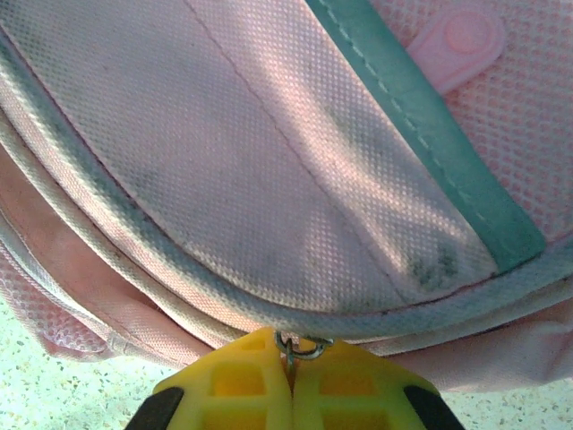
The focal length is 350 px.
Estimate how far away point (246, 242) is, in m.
0.08
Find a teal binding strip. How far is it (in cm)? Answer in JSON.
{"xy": [390, 75], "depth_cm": 7.1}
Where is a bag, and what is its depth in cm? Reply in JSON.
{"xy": [345, 169], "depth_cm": 7.4}
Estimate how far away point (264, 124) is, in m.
0.08
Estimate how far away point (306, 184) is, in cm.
7.7
